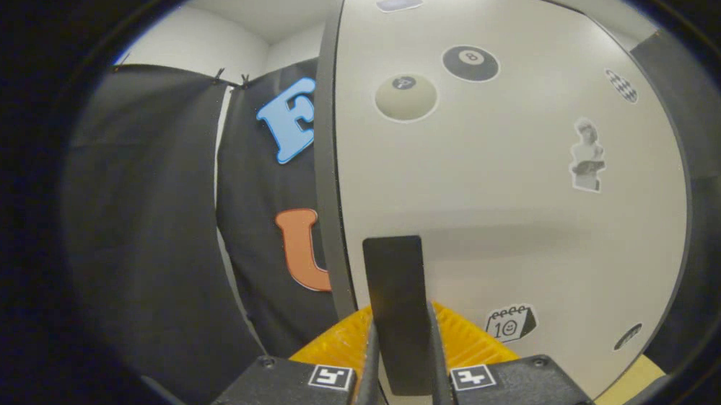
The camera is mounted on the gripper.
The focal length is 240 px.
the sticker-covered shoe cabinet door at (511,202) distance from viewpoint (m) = 0.124
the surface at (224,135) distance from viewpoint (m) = 0.855
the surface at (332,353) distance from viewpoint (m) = 0.081
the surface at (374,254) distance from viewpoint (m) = 0.121
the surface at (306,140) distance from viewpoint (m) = 0.780
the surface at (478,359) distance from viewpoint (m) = 0.064
